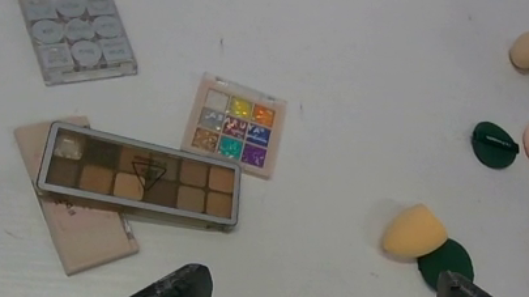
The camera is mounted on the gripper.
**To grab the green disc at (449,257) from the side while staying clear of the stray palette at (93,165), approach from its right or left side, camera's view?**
Right

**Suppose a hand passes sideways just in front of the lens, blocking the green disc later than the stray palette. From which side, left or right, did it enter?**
Left

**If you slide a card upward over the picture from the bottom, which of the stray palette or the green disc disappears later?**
The stray palette

